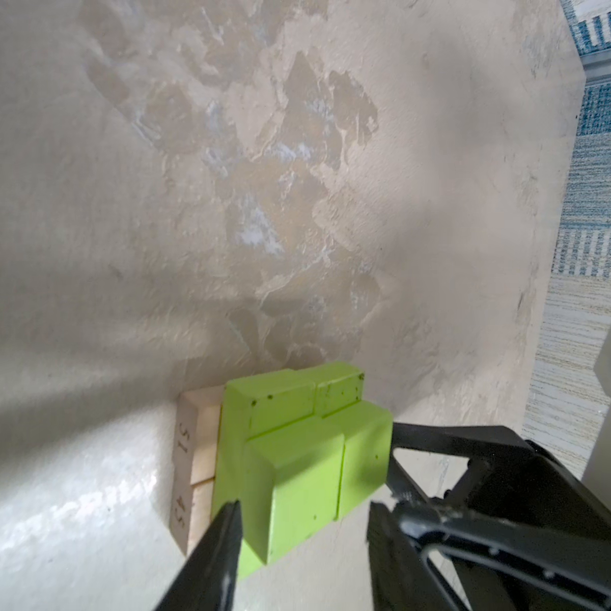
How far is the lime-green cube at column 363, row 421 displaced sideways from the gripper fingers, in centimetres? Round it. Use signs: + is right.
2
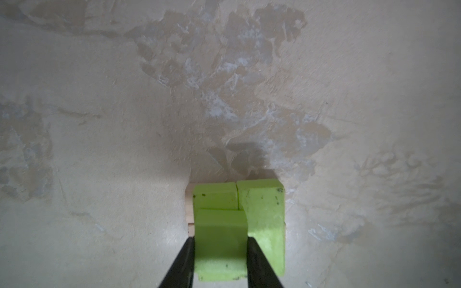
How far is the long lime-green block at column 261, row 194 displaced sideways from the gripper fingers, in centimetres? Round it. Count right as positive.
3
